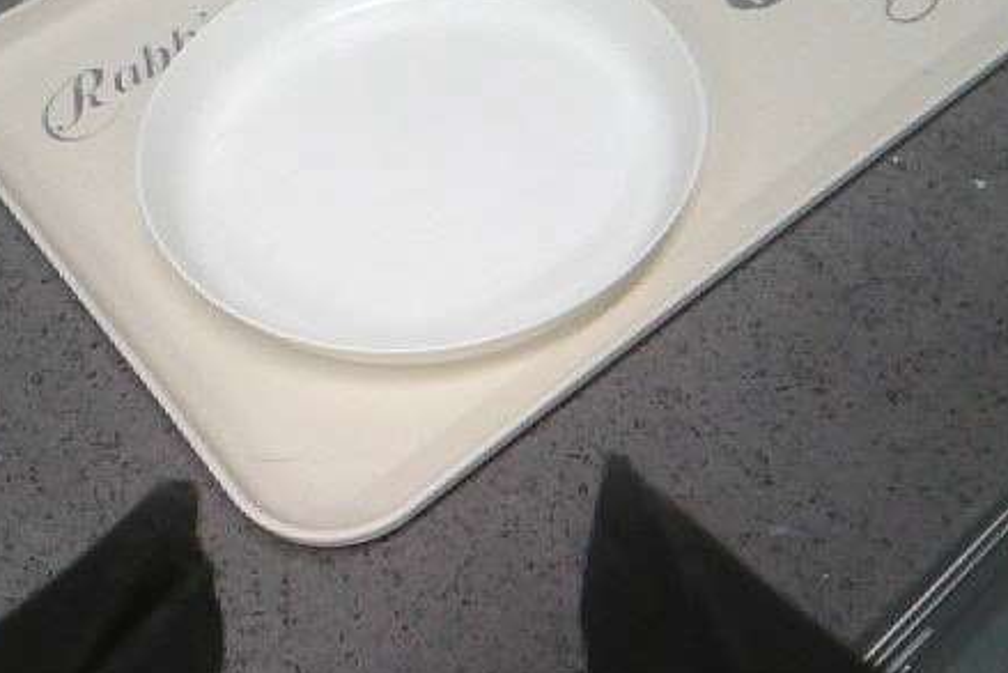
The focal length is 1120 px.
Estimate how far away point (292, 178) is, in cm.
37.5
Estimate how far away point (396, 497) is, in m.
0.30
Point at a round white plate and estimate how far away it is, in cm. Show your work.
Pixel: (416, 148)
Endpoints: (141, 149), (701, 149)
Apparent size = 701 - 141 = 560 px
True size ≈ 18.0 cm
Distance from the camera = focal length × true size / apparent size = 1120 × 18.0 / 560 = 36.0 cm
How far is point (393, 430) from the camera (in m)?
0.32
